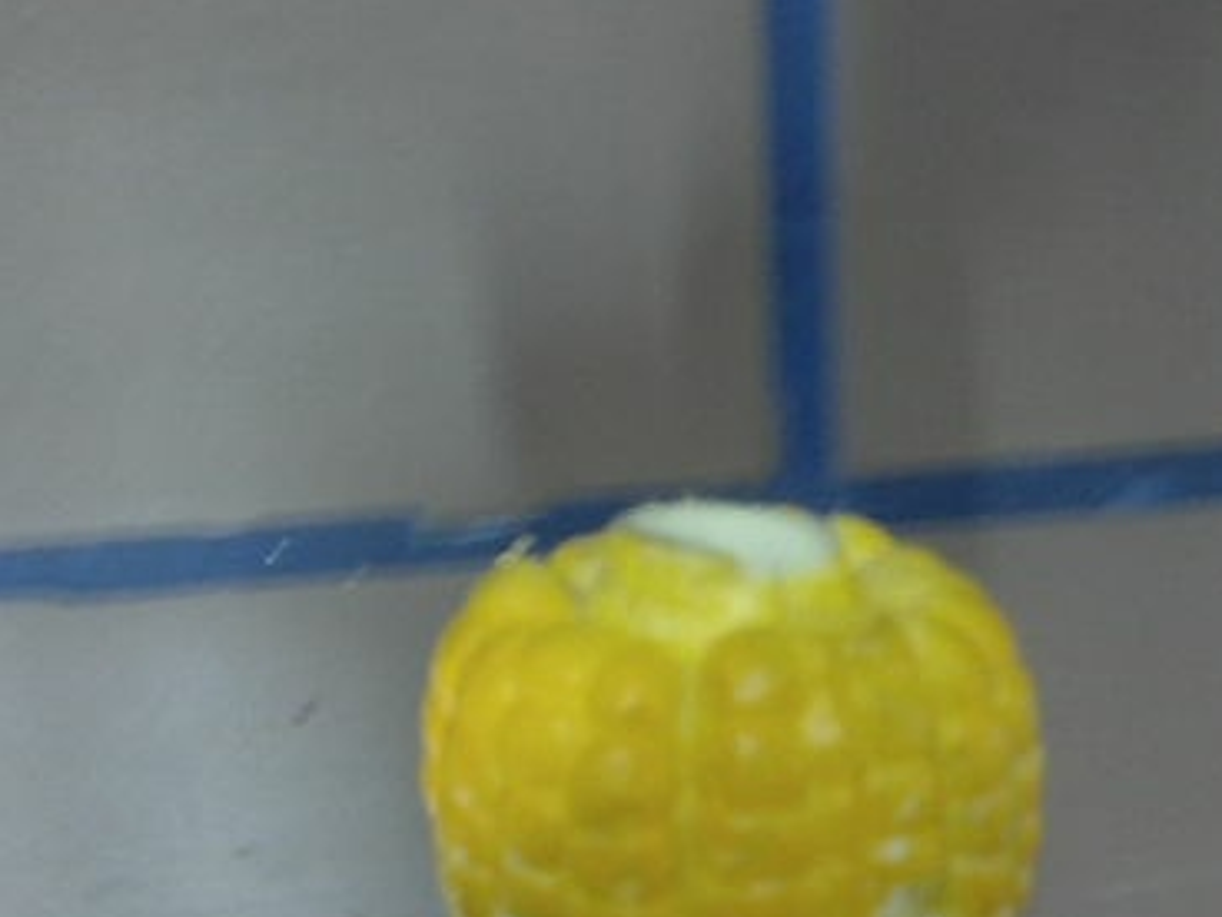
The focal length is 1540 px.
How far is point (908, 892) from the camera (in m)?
0.113
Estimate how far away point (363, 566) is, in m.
0.249
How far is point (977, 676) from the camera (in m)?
0.118
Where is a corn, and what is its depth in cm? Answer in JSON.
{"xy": [732, 739], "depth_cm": 11.0}
